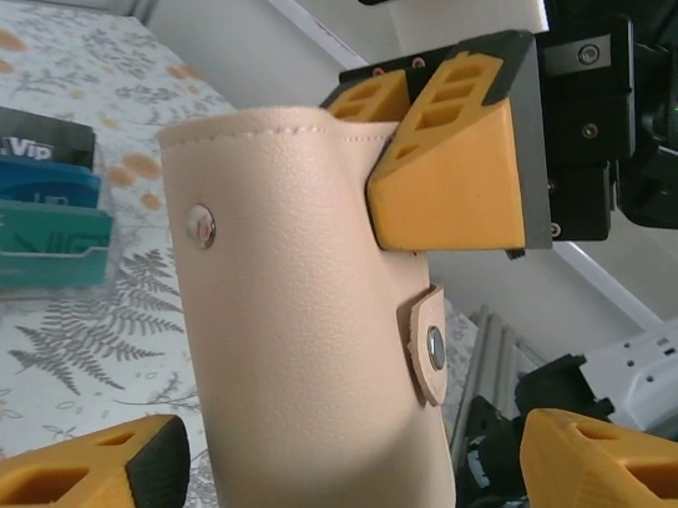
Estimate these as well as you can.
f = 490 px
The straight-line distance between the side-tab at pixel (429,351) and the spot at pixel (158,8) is 0.864 metres.
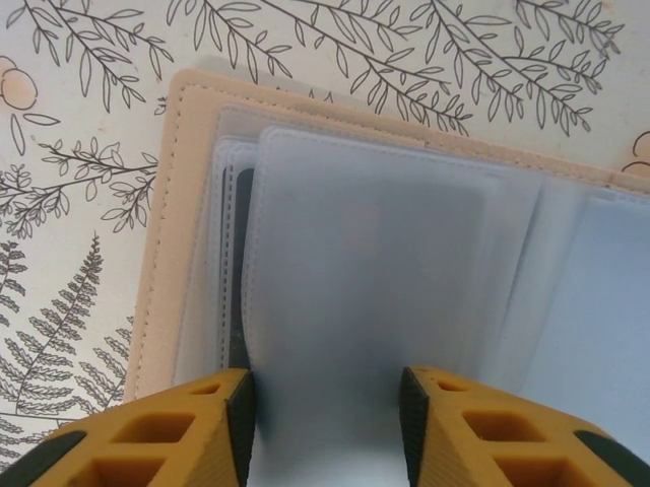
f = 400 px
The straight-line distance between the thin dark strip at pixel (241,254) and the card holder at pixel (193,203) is 0.017 metres.
